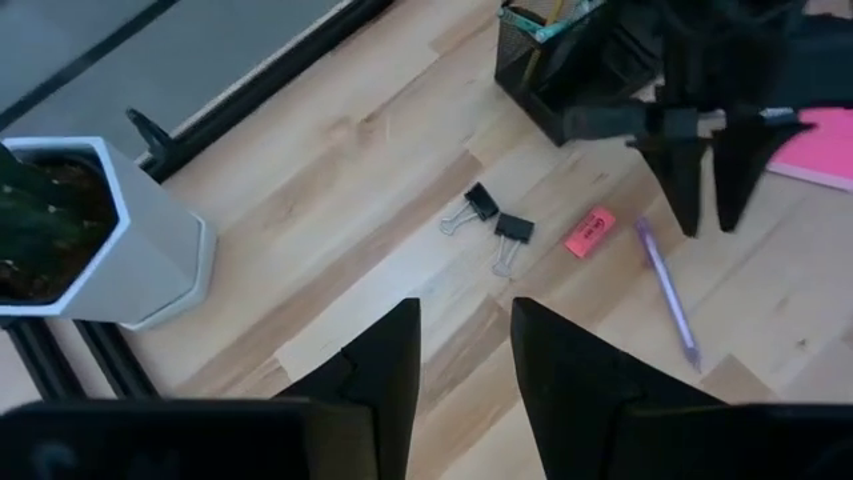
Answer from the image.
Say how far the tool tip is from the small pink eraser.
32.4 centimetres

